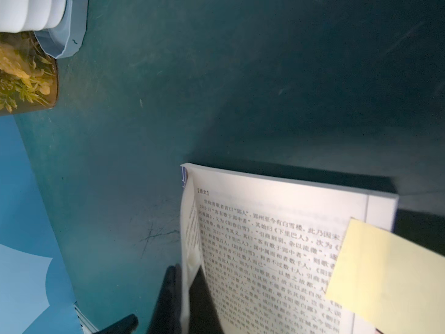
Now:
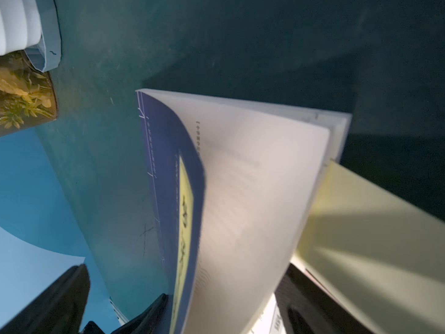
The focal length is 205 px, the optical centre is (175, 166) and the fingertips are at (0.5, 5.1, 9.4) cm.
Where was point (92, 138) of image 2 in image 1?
[100, 136]
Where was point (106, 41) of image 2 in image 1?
[150, 44]
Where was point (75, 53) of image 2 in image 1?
[102, 47]
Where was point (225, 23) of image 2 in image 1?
[303, 60]
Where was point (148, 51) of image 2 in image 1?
[204, 65]
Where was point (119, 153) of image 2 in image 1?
[135, 156]
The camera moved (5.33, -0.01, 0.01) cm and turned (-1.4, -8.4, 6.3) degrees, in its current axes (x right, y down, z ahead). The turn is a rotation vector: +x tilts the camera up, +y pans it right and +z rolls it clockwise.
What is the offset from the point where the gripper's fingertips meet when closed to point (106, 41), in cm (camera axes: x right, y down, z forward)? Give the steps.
Match in image 1: (150, 44)
Lens distortion: small
With the camera's turn undone = (150, 44) rotated by (1.4, 8.4, -6.3) degrees = (166, 40)
Disparity in x = 166 - 106 = 60 px
Pixels from centre = 166 - 175 = -9 px
Depth = (focal length · move right - pixels from centre · move ahead) / disparity = (205 · 5.33 - (-9) · 0.01) / 60 = (1092.65 - (-0.09)) / 60 = 1092.74 / 60 = 18.2 cm
Right of the camera ≈ -6.1 cm
Down from the camera ≈ -10.4 cm
From the fingertips = (right, down, depth) - fingertips = (-6.1, -10.4, 18.2) - (0.5, 5.1, 9.4) = (-6.6, -15.5, 8.8) cm
Between the fingers? no
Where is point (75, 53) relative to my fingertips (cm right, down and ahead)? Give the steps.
Match in image 1: (102, 47)
Lens distortion: small
With the camera's turn undone = (102, 47) rotated by (1.4, 8.4, -6.3) degrees = (121, 53)
Disparity in x = 121 - 75 = 46 px
Pixels from centre = 121 - 175 = -54 px
Depth = (focal length · move right - pixels from centre · move ahead) / disparity = (205 · 5.33 - (-54) · 0.01) / 46 = (1092.65 - (-0.54)) / 46 = 1093.19 / 46 = 23.8 cm
Right of the camera ≈ -11.6 cm
Down from the camera ≈ -12.3 cm
From the fingertips = (right, down, depth) - fingertips = (-11.6, -12.3, 23.8) - (0.5, 5.1, 9.4) = (-12.1, -17.4, 14.4) cm
Between the fingers? no
